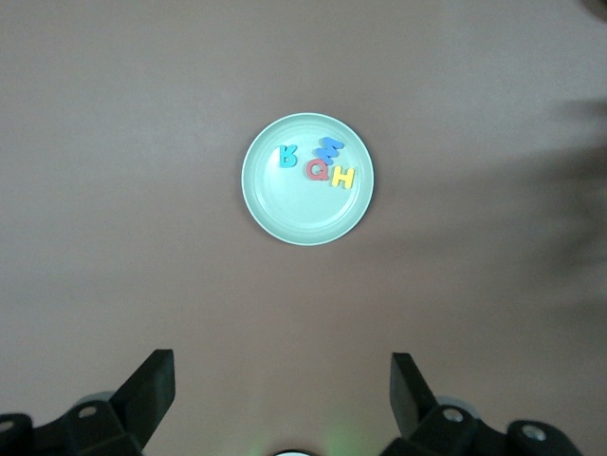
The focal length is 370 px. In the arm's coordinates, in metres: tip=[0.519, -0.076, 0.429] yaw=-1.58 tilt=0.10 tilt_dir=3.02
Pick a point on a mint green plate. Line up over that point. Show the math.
Mint green plate: pixel (304, 211)
Spot straight below the gripper: (302, 221)
Offset right in the image: about 0.004 m
Offset up in the image: about 0.016 m
Image right, in the arm's axes = (cos(yaw), sin(yaw)) = (cos(-1.58), sin(-1.58)) = (-0.009, -1.000)
Image up, in the arm's axes = (-sin(yaw), cos(yaw)) = (1.000, -0.009)
Move = offset right * image right + offset up * image up = 0.004 * (-0.009, -1.000) + 0.016 * (1.000, -0.009) = (0.016, -0.004) m
Target = tip + move = (0.519, -0.076) + (0.016, -0.004) = (0.535, -0.080) m
Length of the move = sqrt(0.016^2 + (-0.004)^2) = 0.016 m
Lined up before moving (within 0.02 m)? 0.016 < 0.02, so yes
